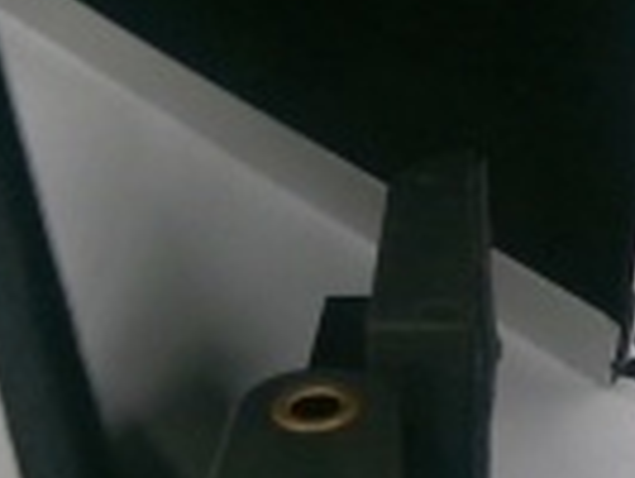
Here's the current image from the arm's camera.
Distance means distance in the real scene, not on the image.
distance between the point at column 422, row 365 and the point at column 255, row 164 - 126 mm
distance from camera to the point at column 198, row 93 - 206 mm
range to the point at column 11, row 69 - 214 mm
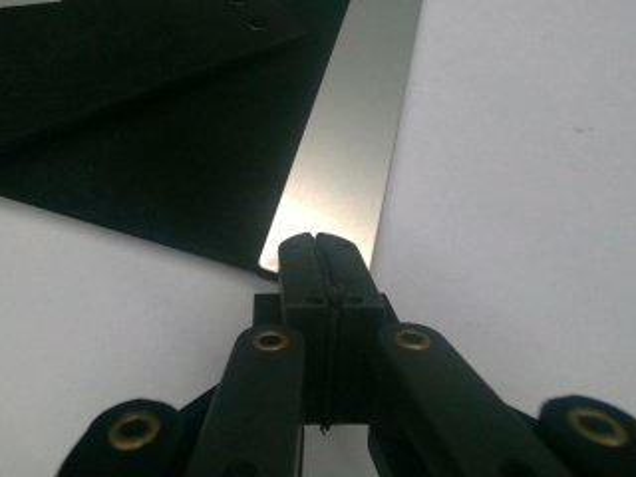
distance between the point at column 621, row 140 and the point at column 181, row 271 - 165 mm
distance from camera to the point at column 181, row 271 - 112 mm
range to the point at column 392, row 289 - 121 mm
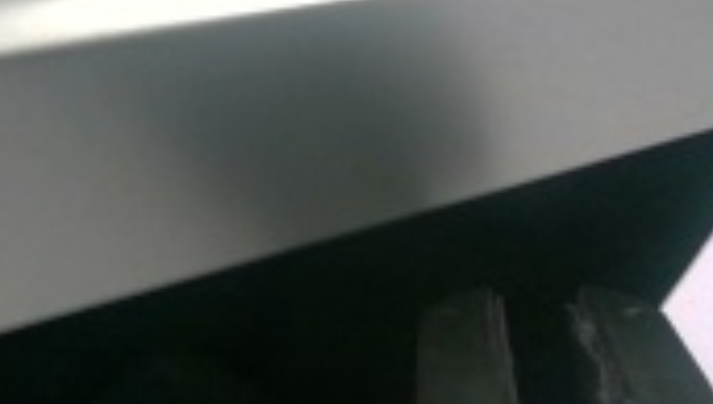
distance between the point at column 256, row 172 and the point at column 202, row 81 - 15 mm
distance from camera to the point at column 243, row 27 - 85 mm
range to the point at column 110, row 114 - 83 mm
